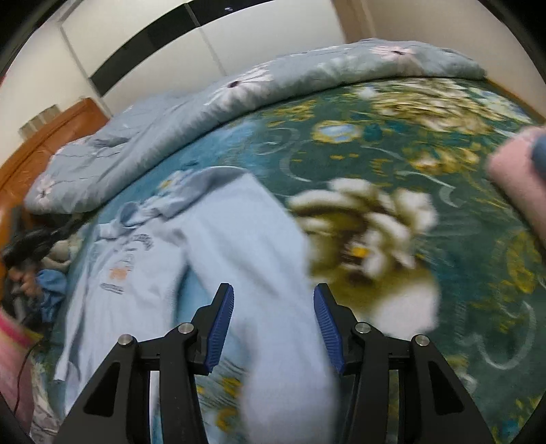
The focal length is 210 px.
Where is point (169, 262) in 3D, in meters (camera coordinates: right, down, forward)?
(-0.124, 0.033, 0.229)

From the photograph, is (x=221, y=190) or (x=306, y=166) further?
(x=221, y=190)

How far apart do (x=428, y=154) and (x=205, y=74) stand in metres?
1.701

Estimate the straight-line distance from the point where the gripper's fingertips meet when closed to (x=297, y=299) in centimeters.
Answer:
2.7

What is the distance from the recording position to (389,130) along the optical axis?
0.228 meters

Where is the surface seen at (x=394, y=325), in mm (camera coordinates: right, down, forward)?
(79, 58, 109)

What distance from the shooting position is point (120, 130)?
732mm

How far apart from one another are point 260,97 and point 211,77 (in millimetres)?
1307

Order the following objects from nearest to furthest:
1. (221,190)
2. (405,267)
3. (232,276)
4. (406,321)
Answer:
(406,321), (405,267), (232,276), (221,190)

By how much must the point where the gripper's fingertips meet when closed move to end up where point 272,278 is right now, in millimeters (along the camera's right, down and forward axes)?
(-1, -1, 35)

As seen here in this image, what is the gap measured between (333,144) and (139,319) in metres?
0.324

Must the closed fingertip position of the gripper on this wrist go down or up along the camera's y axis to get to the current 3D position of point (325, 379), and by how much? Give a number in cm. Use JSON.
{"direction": "down", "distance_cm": 5.5}

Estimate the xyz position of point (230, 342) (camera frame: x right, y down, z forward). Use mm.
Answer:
(-32, 83, 145)

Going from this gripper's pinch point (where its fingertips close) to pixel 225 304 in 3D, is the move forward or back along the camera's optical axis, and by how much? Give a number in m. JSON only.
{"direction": "back", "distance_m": 0.031}

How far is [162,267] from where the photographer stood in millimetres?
228

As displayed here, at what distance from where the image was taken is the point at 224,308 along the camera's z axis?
9.6cm

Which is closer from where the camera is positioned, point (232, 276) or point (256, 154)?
point (232, 276)

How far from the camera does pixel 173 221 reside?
27.7 centimetres

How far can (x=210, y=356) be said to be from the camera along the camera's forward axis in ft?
0.219

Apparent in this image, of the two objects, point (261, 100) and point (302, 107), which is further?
point (261, 100)

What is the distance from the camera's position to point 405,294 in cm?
11.7

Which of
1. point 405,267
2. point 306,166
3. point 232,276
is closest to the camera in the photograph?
point 405,267

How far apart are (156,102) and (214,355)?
150.6cm

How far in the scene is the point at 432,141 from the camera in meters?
0.189

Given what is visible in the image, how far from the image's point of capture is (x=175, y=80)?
1191 millimetres

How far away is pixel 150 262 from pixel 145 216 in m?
0.135

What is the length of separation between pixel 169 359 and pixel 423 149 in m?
0.292
